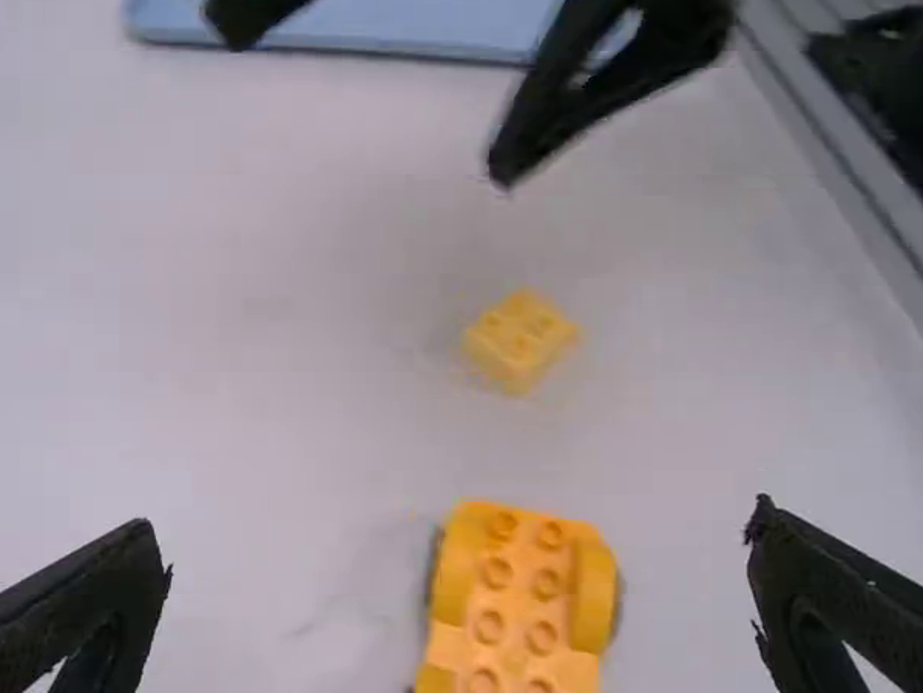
I'm aiming for the small yellow block: left or right from here?
(a) right
(b) left
(a) right

